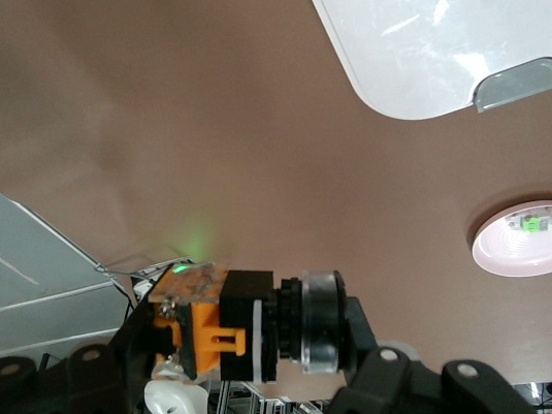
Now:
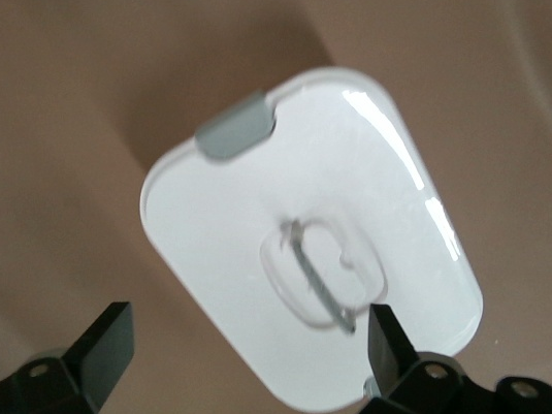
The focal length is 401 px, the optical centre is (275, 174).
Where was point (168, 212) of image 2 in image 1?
out of view
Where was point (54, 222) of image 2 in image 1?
out of view
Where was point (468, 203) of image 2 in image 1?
out of view
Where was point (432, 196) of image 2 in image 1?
out of view
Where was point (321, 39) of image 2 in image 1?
out of view
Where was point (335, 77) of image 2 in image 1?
out of view
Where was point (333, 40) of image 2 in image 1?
out of view
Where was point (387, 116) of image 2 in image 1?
out of view
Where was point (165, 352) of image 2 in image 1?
[216, 71]
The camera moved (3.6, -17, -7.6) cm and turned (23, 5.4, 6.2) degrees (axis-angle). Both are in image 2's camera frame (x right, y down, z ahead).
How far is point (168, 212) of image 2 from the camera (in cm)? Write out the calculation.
In image 1: out of view, so can't triangulate
Estimated depth ≈ 33.8 cm
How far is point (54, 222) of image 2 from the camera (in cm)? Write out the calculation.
In image 1: out of view, so can't triangulate
Estimated depth ≈ 49.9 cm
